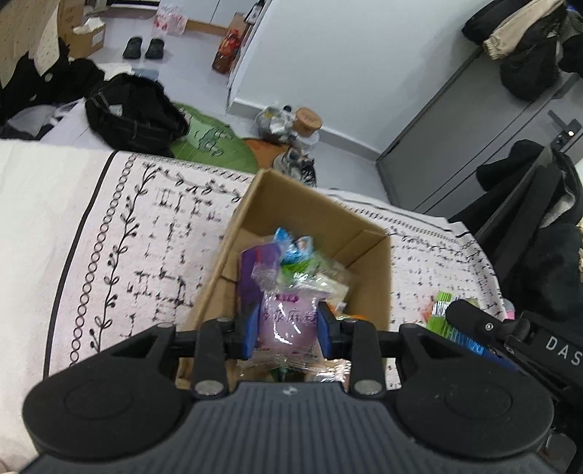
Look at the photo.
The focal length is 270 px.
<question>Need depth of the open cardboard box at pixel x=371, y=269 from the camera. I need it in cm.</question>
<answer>around 28cm</answer>
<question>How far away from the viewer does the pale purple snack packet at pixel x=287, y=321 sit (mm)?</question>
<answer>around 138mm</answer>
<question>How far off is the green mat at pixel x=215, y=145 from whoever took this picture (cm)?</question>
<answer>around 100cm</answer>
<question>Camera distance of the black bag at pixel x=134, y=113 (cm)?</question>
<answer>around 67cm</answer>
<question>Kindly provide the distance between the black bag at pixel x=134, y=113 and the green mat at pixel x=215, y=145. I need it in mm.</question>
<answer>around 380mm</answer>
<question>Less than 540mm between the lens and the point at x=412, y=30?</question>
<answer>no</answer>
